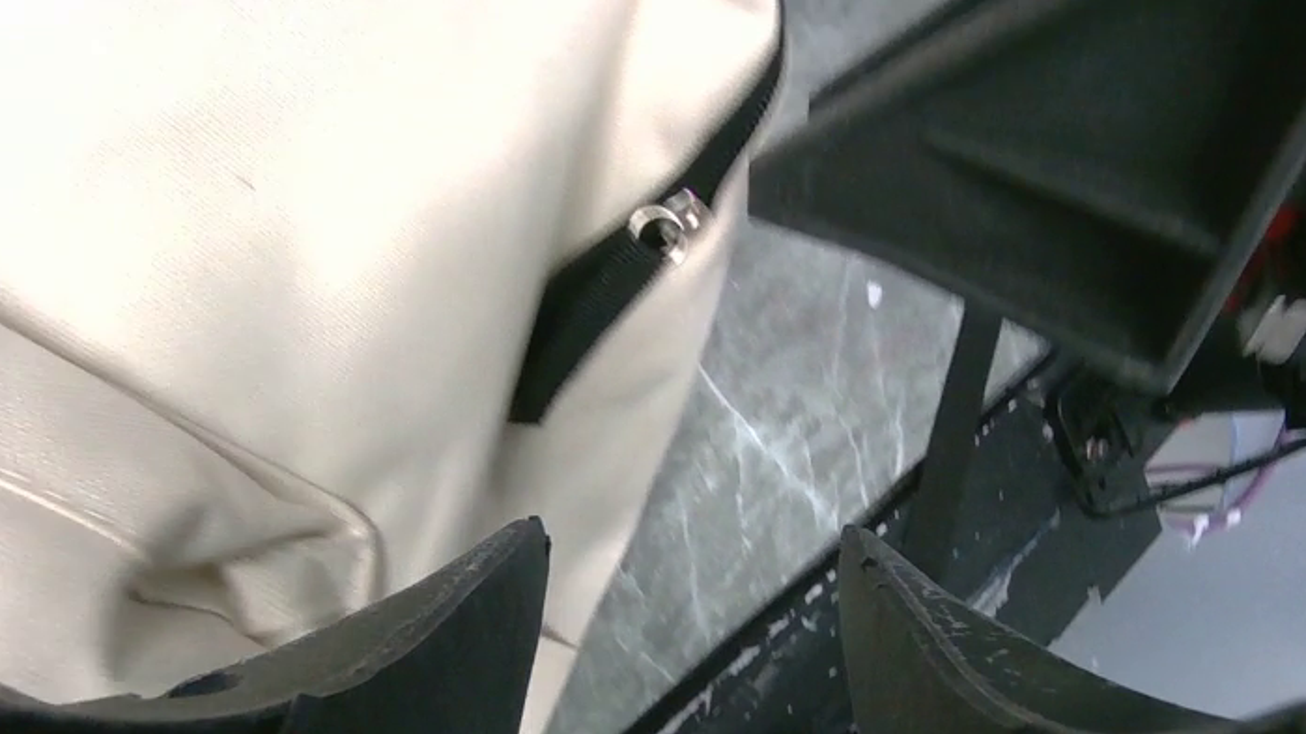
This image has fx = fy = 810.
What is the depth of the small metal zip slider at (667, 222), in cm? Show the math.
Real span ≈ 1.4 cm
Opposite edges: (652, 246), (688, 191)
Span in pixels = √((688 - 652)² + (246 - 191)²) = 66 px
Distance = focal length × real span / span in pixels = 810 × 1.4 / 66 = 17.2 cm
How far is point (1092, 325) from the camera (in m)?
0.130
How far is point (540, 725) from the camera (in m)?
0.208
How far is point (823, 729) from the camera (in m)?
0.323
